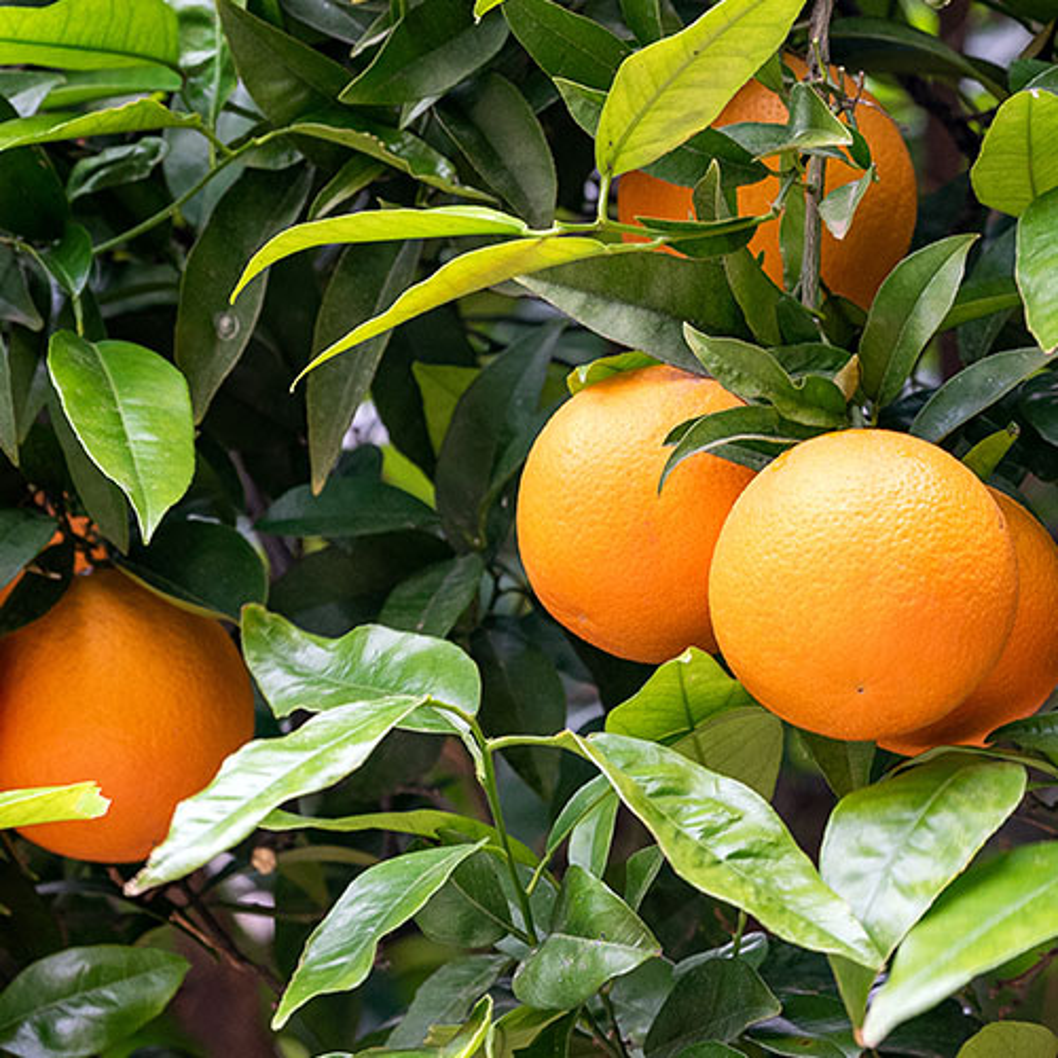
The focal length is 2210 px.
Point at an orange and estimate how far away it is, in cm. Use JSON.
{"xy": [864, 585], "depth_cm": 54.8}
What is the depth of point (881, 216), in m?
0.691
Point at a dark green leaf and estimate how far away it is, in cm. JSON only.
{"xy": [728, 845], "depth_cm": 54.5}
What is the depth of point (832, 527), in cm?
55.4
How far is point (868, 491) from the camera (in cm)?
55.6
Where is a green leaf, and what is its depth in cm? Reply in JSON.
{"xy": [472, 280], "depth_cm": 57.2}
